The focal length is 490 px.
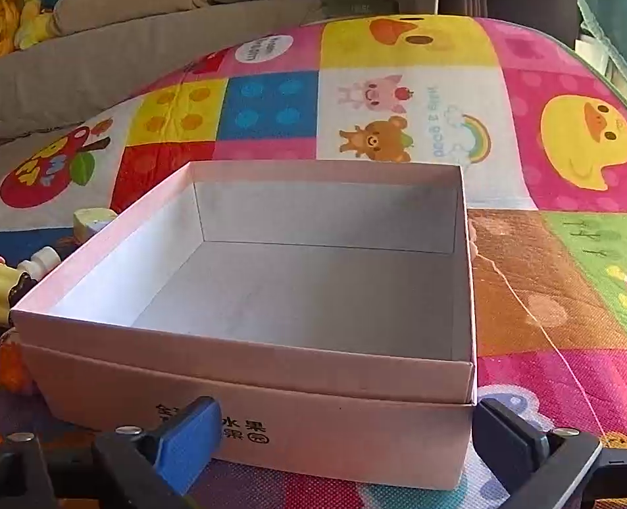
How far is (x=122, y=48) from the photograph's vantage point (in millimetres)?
1173

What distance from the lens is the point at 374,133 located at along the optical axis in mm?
470

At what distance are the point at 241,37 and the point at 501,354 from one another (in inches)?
43.56

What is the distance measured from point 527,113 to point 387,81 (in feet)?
0.50

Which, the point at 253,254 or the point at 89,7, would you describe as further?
the point at 89,7

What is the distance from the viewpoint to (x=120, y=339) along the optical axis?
0.505 ft

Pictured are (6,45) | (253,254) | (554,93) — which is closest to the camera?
(253,254)

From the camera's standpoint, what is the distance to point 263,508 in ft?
0.58

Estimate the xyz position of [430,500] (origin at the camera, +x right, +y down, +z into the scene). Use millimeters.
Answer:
(46, 98, 174)

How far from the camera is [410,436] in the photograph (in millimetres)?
142

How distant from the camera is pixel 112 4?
3.768 feet

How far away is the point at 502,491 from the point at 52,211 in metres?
0.46

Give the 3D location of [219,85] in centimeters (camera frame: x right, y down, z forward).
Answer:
(-10.6, -18.8, 51.8)

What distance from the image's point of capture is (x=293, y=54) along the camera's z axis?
1.765 ft

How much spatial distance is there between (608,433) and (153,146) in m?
0.46

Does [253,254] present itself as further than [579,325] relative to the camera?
Yes

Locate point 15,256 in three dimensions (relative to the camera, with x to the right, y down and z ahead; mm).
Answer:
(-280, -2, 400)

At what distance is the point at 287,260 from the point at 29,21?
152.0cm

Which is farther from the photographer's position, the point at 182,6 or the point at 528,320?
the point at 182,6

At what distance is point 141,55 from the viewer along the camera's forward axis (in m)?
1.17

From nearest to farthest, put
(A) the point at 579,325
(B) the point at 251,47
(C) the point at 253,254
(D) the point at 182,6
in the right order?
(A) the point at 579,325, (C) the point at 253,254, (B) the point at 251,47, (D) the point at 182,6

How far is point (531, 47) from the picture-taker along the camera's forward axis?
1.674ft
